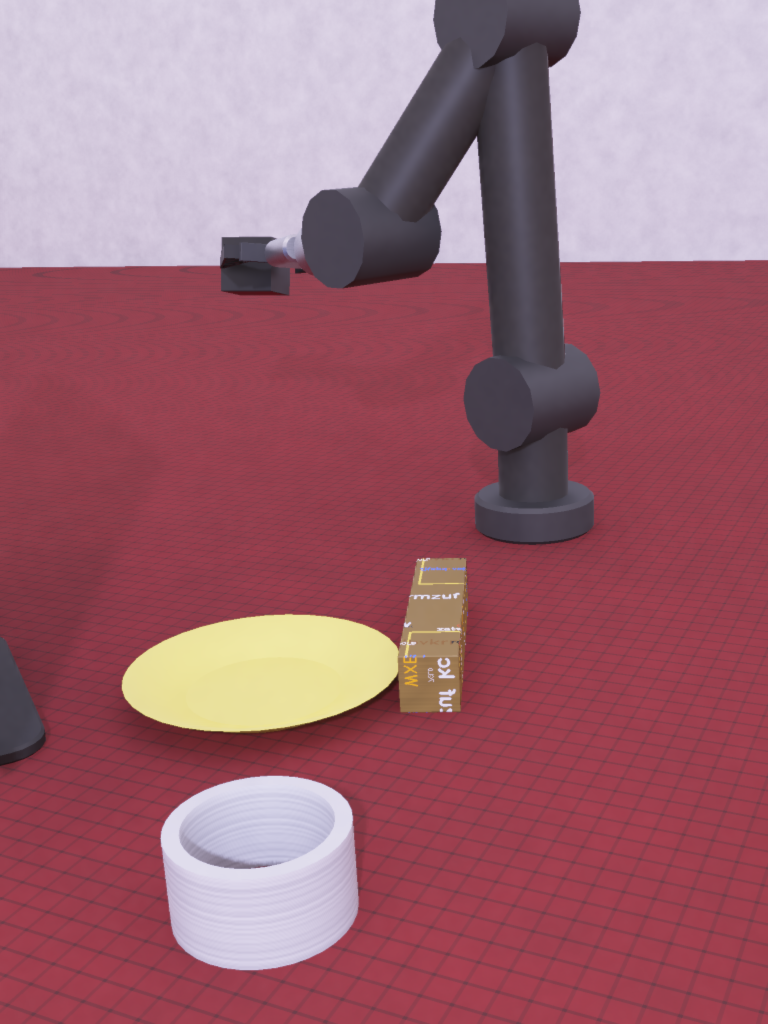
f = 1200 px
Question: How far does pixel (173, 713) sit from the box near (434, 637)? In mm, please.
Answer: 180 millimetres

Question: Tell me the distance between the plate near (261, 673) and pixel (513, 504). In mm, please.
Answer: 353 millimetres

Question: Pixel (273, 670) from pixel (300, 583), distance? In mm, please.
Answer: 190 millimetres

Question: Estimate the distance that separates pixel (192, 597) and pixel (231, 287). In mm, please.
Answer: 481 millimetres

Question: Which lies at a shorter distance from the camera: pixel (231, 287) or the box near (434, 637)?
Answer: the box near (434, 637)

Question: Compute the depth of pixel (192, 597) in camera coordinates. In mm, please.
Answer: 1030 millimetres

Question: Where along the depth axis is pixel (273, 670), counting from the camera? In mm, please.
Answer: 866 millimetres

